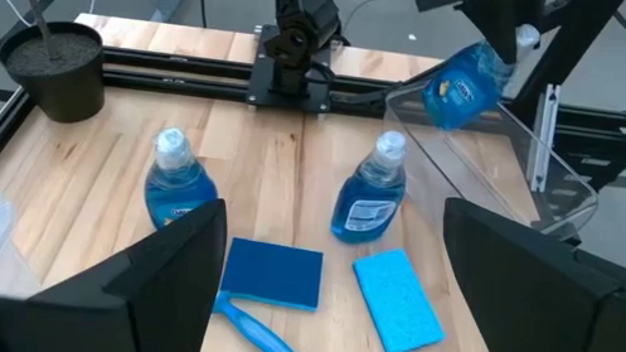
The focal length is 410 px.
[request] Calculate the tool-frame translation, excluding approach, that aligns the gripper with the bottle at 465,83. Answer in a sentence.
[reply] Go 17.2 cm right and 3.2 cm down.
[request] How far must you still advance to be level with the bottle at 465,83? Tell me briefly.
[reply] Roughly 35.7 cm.
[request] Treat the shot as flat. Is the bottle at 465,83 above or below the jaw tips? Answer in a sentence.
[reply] The bottle at 465,83 appears above the jaw tips in the shot.
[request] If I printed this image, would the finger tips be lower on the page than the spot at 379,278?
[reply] No.
